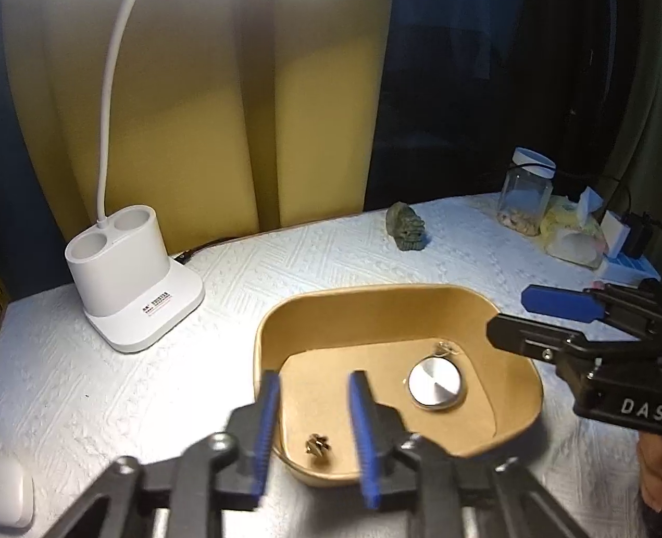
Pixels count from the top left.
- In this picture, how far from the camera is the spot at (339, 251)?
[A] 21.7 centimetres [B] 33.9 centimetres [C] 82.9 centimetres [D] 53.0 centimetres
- [B]
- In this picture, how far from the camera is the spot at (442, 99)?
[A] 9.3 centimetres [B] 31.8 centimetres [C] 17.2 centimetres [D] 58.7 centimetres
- [D]
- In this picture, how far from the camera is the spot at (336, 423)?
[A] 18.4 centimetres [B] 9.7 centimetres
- [A]
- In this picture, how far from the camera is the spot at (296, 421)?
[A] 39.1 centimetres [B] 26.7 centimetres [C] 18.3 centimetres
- [C]
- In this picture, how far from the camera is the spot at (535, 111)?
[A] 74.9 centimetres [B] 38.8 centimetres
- [A]
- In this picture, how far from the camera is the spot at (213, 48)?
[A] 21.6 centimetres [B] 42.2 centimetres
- [A]
